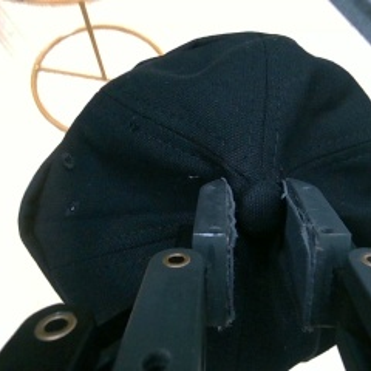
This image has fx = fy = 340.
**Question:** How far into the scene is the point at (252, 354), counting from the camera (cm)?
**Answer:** That's 11.1 cm.

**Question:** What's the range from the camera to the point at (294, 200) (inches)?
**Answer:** I'd say 3.6 in.

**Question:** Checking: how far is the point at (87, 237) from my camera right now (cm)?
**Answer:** I'd estimate 13.7 cm.

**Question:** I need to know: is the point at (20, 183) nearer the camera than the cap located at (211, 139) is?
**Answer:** no

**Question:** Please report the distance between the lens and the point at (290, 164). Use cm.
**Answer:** Approximately 12.2 cm.

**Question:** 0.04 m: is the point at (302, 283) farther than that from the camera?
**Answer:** yes

